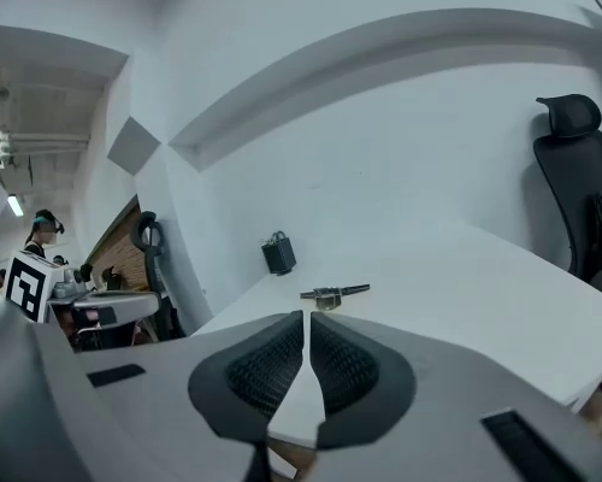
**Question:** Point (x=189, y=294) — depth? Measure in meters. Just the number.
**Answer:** 0.886

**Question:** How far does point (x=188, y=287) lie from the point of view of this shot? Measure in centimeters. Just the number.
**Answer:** 87.1

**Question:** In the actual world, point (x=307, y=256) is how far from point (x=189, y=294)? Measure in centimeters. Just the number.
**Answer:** 67.1

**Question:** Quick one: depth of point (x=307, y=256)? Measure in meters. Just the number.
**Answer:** 0.794

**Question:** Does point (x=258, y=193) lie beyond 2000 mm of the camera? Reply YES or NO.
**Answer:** NO

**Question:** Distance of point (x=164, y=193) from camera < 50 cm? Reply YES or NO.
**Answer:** NO

